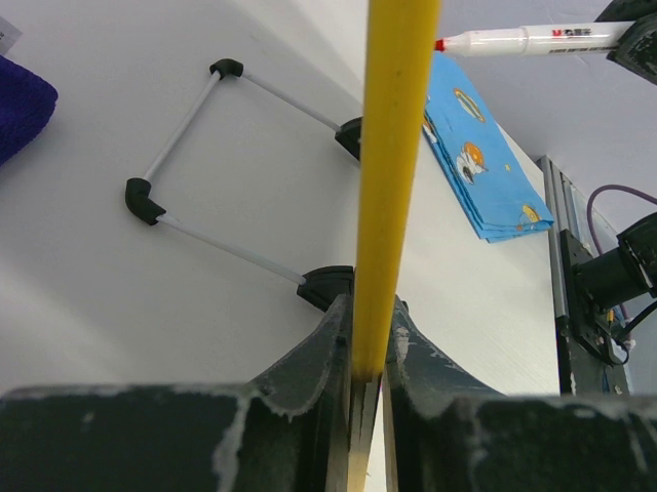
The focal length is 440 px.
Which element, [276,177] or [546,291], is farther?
[546,291]

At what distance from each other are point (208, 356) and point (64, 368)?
0.189 feet

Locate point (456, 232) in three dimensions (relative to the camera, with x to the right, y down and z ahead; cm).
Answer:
(12.3, -1.3, 41.6)

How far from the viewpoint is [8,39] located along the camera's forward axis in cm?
21.9

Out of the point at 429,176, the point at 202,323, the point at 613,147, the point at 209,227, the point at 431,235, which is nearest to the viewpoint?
the point at 202,323

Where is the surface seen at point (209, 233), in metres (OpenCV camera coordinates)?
(-0.064, -0.007, 0.250)

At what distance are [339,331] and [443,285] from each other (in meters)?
0.269

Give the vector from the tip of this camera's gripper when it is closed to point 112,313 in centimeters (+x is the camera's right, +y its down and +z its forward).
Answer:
(-10.6, 1.0, 5.1)

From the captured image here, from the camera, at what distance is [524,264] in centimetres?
47.2

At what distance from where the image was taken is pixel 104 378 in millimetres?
185

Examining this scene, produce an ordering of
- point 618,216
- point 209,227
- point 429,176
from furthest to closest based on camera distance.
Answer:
point 618,216, point 429,176, point 209,227

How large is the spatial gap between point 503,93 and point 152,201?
0.647m

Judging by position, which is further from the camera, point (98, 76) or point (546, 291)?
point (546, 291)

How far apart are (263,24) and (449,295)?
28.2 cm

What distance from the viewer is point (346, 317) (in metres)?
0.119

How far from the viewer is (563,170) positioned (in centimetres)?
75.7

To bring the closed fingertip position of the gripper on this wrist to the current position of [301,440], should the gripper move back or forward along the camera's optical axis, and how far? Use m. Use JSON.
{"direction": "back", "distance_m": 0.101}

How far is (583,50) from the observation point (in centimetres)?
15.0

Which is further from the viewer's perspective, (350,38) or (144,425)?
(350,38)

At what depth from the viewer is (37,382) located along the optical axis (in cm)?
17.2

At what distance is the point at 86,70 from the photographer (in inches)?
10.07

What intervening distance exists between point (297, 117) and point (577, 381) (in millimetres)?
359

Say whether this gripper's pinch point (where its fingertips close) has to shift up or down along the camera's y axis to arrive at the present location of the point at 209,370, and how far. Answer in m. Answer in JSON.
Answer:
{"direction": "down", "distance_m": 0.039}

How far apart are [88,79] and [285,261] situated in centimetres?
14.6

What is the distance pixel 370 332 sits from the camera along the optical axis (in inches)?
3.12

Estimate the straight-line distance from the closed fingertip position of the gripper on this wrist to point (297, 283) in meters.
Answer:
0.124

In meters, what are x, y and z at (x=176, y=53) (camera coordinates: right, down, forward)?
(-0.101, -0.128, 0.305)
